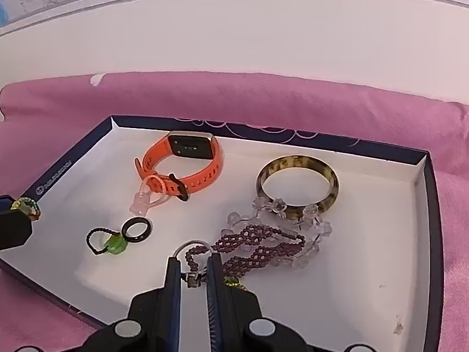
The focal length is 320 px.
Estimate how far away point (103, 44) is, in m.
0.385
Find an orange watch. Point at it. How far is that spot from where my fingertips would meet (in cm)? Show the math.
Where the fingertips would meet: pixel (193, 276), depth ≈ 12.9 cm
Orange watch: pixel (182, 144), depth ≈ 28.0 cm
Ahead = object depth - fingertip depth = 28.0 - 12.9 = 15.1 cm
Right of the fingertips ≈ -0.9 cm
Down from the fingertips ≈ -7.4 cm
Distance = √(ahead² + right² + down²) = √(15.1² + (-0.9)² + (-7.4)²) = 16.8 cm
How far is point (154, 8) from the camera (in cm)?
31.9
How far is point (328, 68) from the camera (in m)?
0.274
